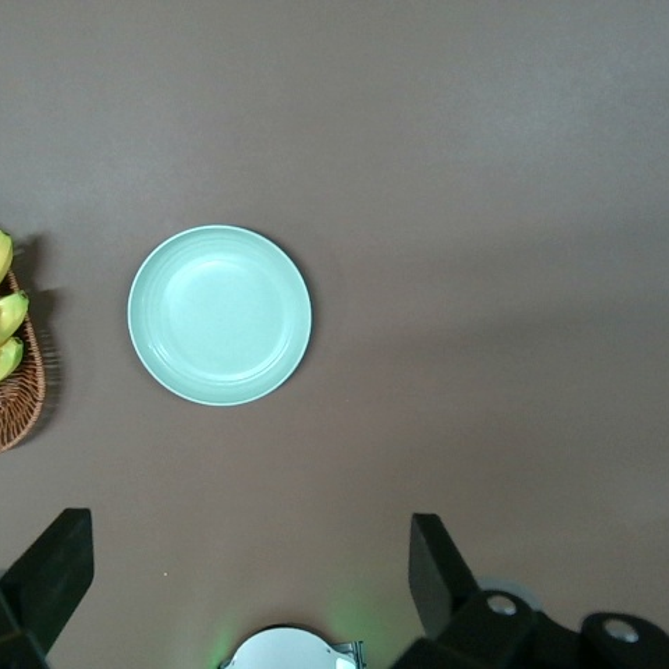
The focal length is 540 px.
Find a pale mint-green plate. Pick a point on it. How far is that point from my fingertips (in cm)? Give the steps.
Where the fingertips would meet: pixel (252, 544), depth: about 16.4 cm
Pale mint-green plate: pixel (218, 310), depth: about 60.0 cm
Ahead = object depth - fingertip depth = 60.0 - 16.4 = 43.6 cm
Right of the fingertips: about -6.5 cm
Down from the fingertips: about -9.6 cm
Distance = sqrt(ahead^2 + right^2 + down^2) = sqrt(43.6^2 + (-6.5)^2 + (-9.6)^2) = 45.1 cm
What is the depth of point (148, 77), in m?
0.549
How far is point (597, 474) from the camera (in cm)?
65.2
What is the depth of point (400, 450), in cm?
64.4
